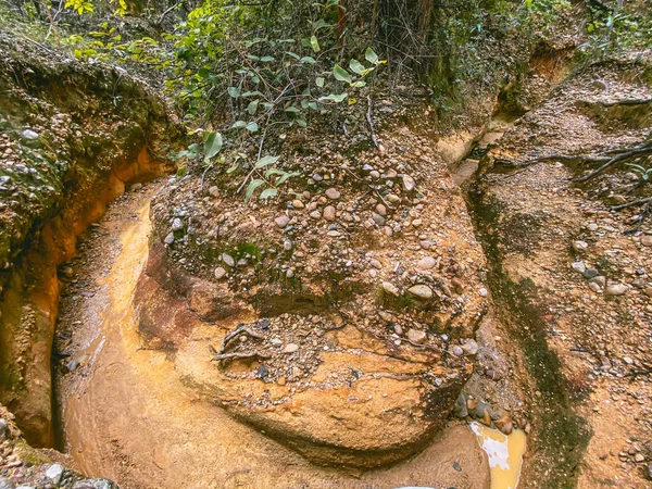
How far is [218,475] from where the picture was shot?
1.90m

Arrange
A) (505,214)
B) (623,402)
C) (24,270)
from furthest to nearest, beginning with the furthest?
1. (505,214)
2. (24,270)
3. (623,402)

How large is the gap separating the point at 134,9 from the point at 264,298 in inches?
268

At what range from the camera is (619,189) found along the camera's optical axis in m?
2.78

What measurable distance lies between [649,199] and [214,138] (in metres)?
3.31

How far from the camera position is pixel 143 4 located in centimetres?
614

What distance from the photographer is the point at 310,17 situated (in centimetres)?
240

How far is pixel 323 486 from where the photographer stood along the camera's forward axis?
1.92 m

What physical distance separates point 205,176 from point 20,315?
65.5 inches

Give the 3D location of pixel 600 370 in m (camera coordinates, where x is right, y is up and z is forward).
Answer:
(1.77, -0.81, 2.04)

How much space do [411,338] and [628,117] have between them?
3.43 metres

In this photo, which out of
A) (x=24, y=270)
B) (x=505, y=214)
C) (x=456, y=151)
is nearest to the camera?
(x=24, y=270)

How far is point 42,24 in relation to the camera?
445 centimetres

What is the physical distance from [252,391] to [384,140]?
2.10m

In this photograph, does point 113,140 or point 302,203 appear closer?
point 302,203

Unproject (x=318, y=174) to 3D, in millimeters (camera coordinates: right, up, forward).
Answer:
(-53, 521, 2357)

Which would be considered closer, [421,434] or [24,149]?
[421,434]

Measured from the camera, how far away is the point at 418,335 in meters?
2.06

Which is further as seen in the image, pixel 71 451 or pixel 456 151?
pixel 456 151

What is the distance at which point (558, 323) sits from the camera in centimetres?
236

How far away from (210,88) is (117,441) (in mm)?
2699

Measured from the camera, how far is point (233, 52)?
254 centimetres

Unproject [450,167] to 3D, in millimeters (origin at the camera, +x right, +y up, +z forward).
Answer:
(1479, 910, 3768)
